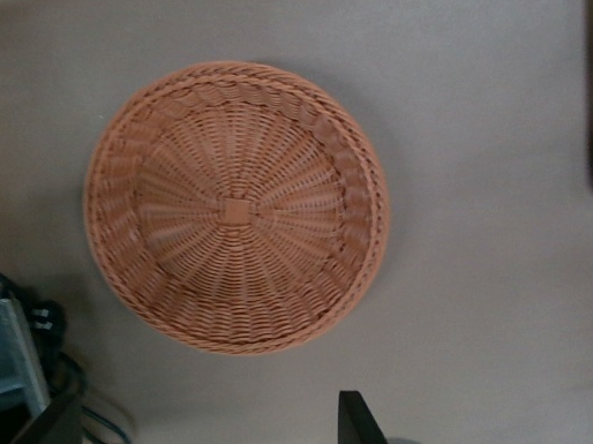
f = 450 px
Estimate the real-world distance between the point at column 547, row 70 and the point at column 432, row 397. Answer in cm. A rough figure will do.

38 cm

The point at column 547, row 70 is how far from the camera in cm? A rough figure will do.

44 cm

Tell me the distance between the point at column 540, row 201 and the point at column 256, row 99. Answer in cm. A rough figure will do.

31 cm

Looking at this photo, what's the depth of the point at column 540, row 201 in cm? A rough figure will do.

48 cm

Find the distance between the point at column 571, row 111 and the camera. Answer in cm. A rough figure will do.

45 cm

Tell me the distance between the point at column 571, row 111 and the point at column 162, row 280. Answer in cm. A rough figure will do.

45 cm

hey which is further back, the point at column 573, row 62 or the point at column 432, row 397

the point at column 432, row 397

